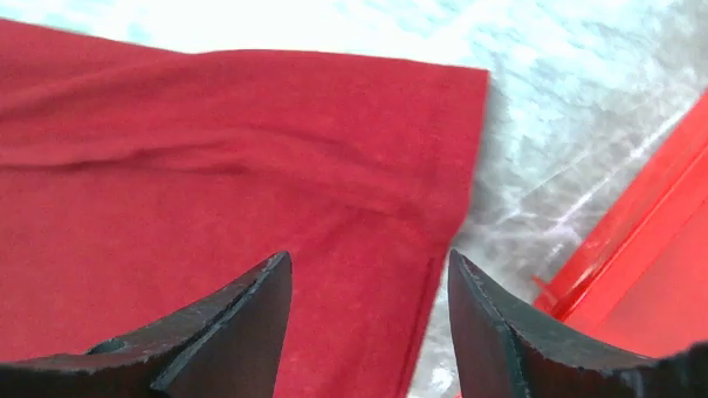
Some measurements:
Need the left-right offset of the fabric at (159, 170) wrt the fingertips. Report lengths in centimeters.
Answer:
12.2 centimeters to the left
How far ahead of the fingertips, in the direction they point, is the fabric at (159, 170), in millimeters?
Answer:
99 millimeters
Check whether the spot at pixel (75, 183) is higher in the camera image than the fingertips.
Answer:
yes
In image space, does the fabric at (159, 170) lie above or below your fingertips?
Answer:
above
